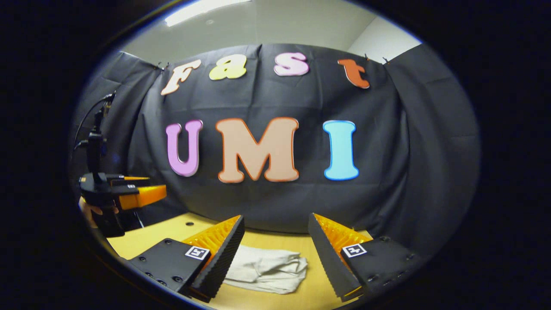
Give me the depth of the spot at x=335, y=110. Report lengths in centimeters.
~57.8 centimeters.
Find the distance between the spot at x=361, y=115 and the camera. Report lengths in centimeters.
~57.1 centimeters.
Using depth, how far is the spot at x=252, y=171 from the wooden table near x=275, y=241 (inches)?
~16.6 inches.
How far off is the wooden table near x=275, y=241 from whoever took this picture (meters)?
~0.584 meters.
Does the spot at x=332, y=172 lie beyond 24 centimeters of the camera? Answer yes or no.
Yes.
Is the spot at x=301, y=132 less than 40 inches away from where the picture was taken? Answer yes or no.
Yes.
